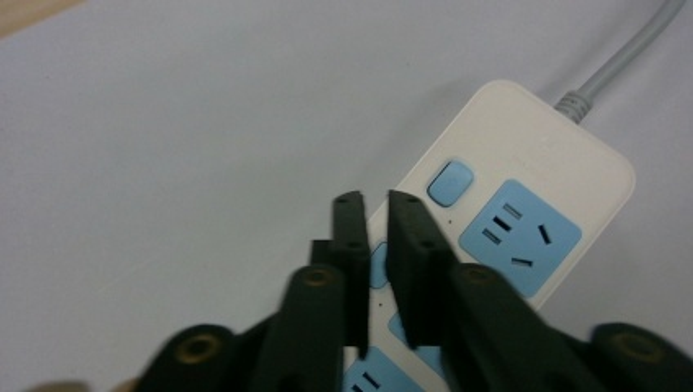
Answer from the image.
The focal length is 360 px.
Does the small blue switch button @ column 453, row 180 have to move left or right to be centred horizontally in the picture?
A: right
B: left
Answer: B: left
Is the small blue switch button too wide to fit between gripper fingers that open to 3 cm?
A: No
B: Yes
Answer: A: No
